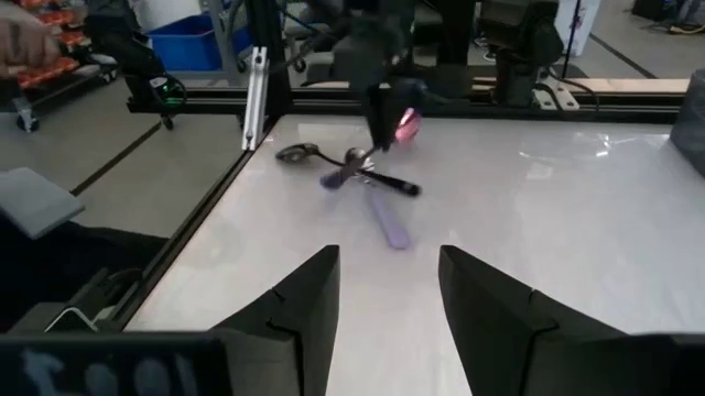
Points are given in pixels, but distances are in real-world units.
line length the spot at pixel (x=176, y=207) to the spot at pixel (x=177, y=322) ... 173.6 centimetres
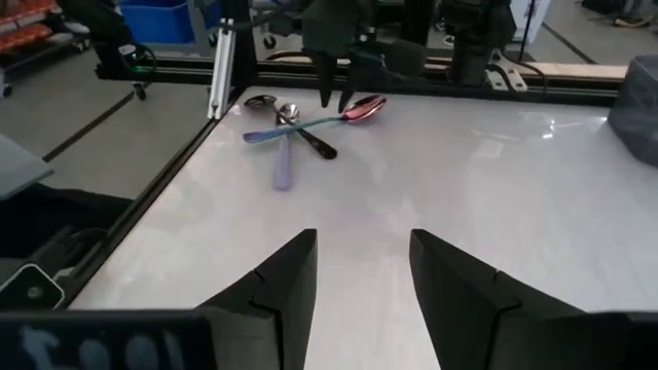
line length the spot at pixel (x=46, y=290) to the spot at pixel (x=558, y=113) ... 62.1 centimetres
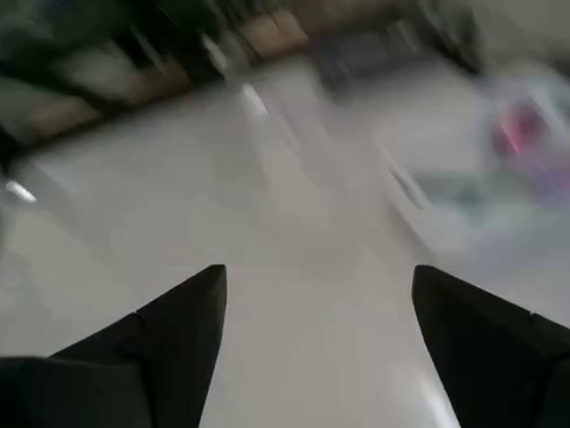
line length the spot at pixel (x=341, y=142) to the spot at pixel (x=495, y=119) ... 18.2 centimetres
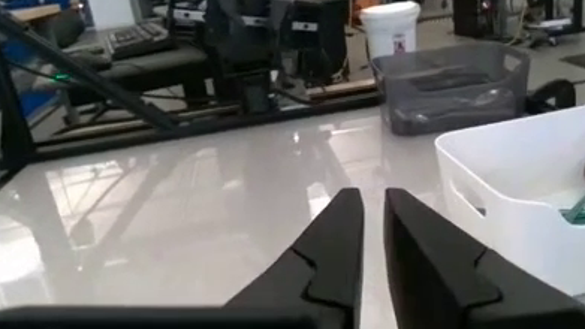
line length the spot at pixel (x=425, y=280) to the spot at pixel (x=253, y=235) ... 39.1 centimetres
